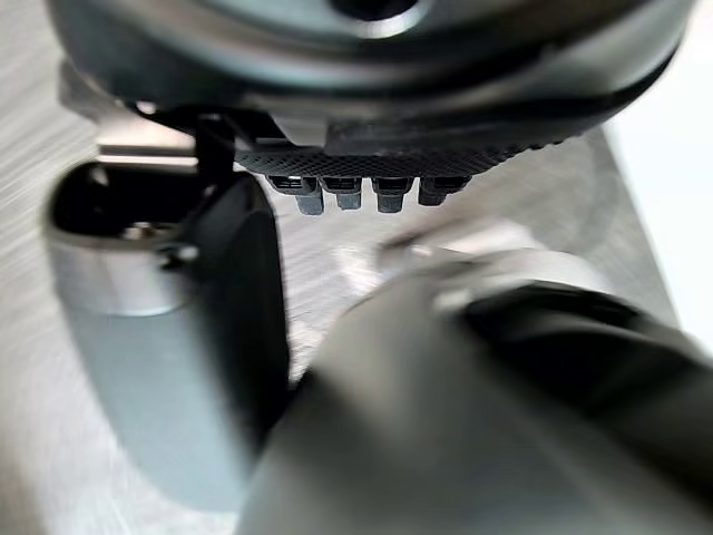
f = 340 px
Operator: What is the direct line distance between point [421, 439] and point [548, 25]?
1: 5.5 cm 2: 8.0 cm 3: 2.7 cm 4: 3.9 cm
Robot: 2
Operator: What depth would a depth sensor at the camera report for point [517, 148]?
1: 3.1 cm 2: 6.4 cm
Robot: 2
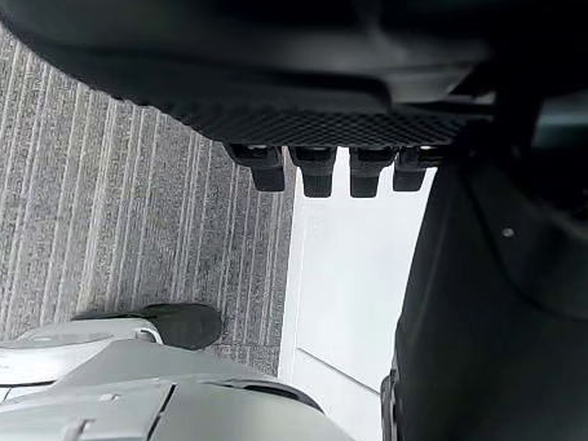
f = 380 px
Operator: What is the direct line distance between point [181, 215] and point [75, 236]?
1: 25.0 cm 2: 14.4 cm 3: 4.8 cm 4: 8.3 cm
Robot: 2
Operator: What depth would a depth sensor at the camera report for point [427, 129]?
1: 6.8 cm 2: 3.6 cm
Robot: 1
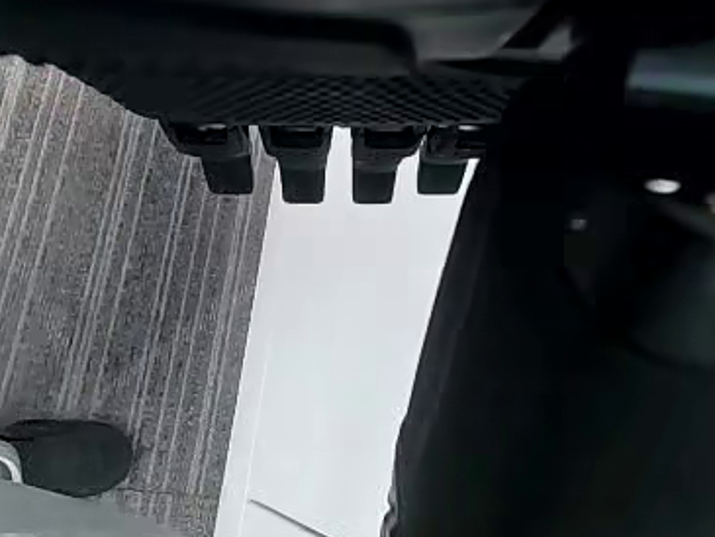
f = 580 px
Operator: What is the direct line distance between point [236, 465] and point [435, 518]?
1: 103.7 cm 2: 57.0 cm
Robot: 2
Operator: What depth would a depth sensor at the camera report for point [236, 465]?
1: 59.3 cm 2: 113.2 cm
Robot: 1
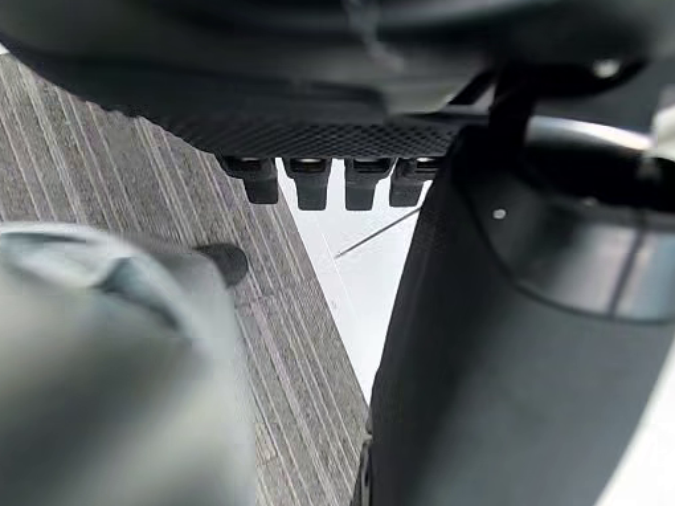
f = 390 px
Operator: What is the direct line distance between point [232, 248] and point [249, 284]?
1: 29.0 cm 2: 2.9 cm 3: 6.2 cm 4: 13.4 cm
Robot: 3
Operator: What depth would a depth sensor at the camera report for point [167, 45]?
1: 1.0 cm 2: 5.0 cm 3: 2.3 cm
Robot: 2
